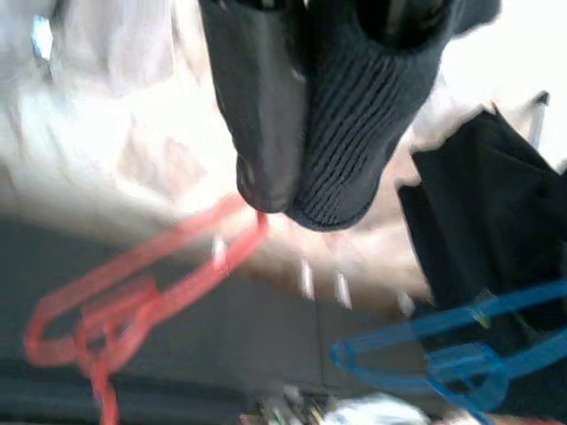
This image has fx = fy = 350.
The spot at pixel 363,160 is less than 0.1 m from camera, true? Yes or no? yes
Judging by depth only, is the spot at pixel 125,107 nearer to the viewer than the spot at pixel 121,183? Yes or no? yes
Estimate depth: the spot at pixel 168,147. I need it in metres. The camera is 1.076 m from the spot at pixel 168,147.
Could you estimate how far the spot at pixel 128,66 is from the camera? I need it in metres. About 0.886 m.
